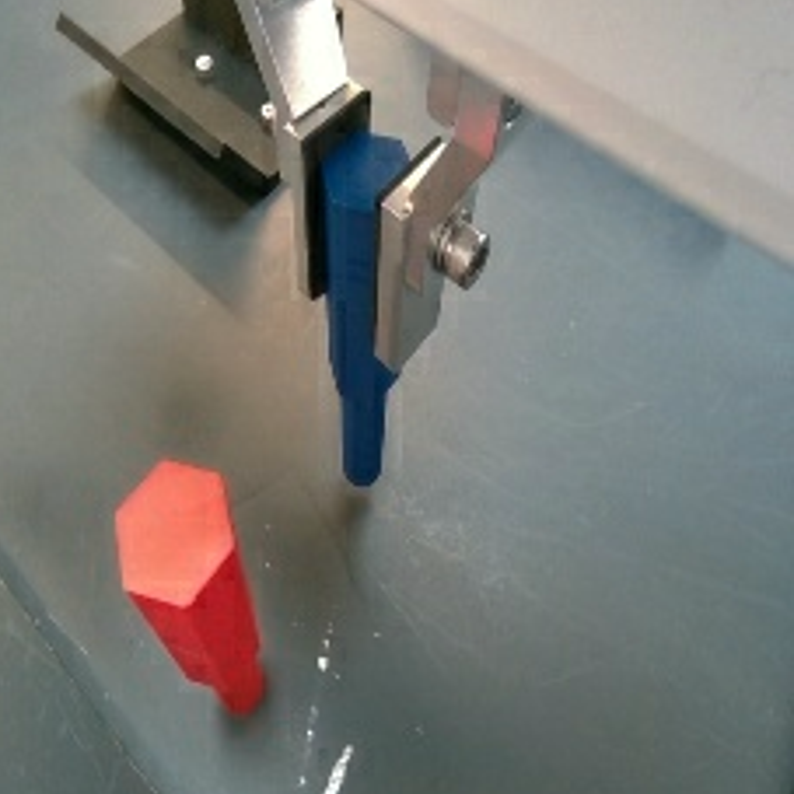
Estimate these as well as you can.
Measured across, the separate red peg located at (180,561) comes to 0.021 m.
